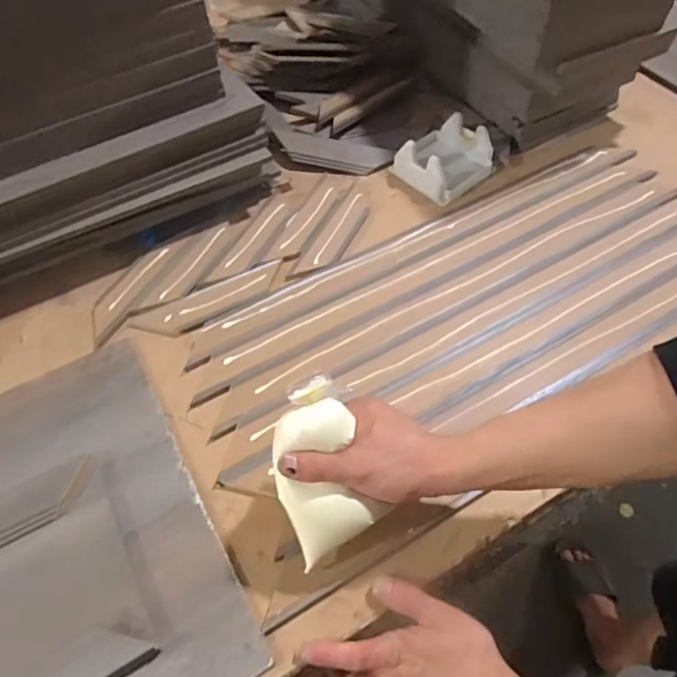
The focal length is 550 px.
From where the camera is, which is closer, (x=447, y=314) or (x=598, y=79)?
(x=447, y=314)

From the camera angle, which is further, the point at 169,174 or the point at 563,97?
the point at 563,97

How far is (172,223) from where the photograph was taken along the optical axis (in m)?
0.700

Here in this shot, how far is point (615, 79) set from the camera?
738 millimetres

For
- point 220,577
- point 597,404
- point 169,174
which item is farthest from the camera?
point 169,174

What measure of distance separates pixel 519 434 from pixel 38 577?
41.4 centimetres

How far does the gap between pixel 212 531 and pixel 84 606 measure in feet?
0.375

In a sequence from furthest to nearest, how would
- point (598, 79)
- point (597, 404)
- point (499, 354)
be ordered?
1. point (598, 79)
2. point (499, 354)
3. point (597, 404)

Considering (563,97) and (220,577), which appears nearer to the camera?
(220,577)

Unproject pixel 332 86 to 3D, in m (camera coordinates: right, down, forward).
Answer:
(-0.010, -0.398, 0.863)

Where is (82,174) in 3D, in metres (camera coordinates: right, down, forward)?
(-0.287, -0.184, 0.613)

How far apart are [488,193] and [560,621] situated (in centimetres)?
102.2

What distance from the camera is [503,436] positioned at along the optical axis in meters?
0.414

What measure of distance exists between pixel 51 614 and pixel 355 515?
0.263 metres

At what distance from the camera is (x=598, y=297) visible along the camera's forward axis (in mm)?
631

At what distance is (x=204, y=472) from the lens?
1.741 ft

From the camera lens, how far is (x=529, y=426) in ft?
1.330

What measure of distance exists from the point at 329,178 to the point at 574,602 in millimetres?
1109

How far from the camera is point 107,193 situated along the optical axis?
0.636m

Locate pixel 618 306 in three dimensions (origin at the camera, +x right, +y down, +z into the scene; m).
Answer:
(0.318, -0.037, 0.622)

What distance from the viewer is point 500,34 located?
2.303 feet

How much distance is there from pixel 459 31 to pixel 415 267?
1.191ft

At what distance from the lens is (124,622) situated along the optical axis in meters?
0.445
